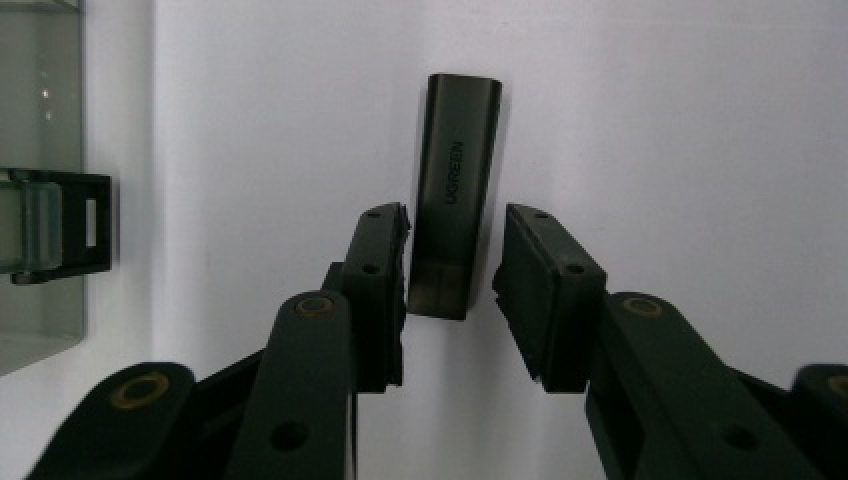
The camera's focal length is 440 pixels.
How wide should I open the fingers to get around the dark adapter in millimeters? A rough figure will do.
17

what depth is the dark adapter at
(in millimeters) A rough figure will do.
108

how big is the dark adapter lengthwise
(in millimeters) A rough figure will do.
59

